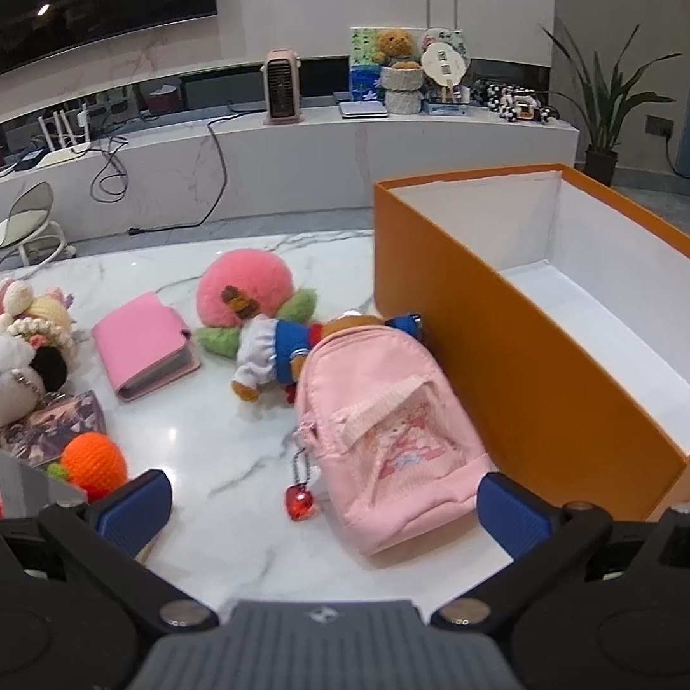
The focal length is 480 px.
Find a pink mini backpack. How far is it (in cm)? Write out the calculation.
Pixel: (386, 437)
Edge pixels: (340, 329), (432, 529)
Span in the image = √((432 − 340)² + (529 − 329)²) = 220 px
Physical span ≈ 12.4 cm
Distance = focal length × physical span ÷ span in the image = 480 × 12.4 ÷ 220 = 27.1 cm
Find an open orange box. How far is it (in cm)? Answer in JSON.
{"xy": [577, 373], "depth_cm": 20.2}
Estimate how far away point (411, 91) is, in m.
1.365
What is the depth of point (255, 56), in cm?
139.3
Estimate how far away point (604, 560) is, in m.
0.077
